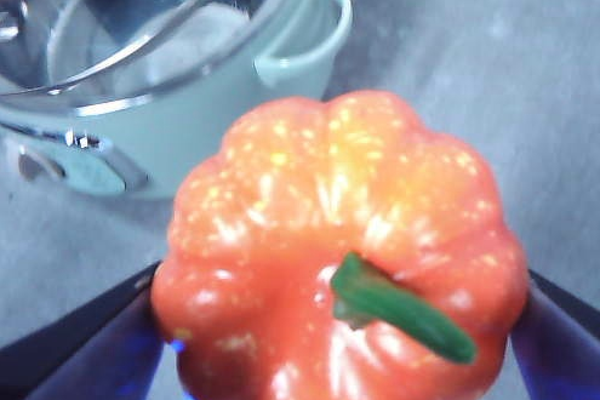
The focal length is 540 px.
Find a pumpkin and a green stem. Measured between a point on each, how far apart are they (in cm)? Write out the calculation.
Pumpkin: pixel (341, 306), depth: about 8.5 cm
Green stem: pixel (401, 308), depth: about 8.4 cm
Difference in the image plane: about 0.9 cm
Depth difference = 8.5 - 8.4 = 0.1 cm
Straight-line distance = sqrt(difference in the image plane^2 + depth difference^2) = sqrt(0.9^2 + 0.1^2) = 0.9 cm
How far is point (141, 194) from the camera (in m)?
0.375
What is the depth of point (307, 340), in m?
0.090
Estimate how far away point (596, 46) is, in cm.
43.0
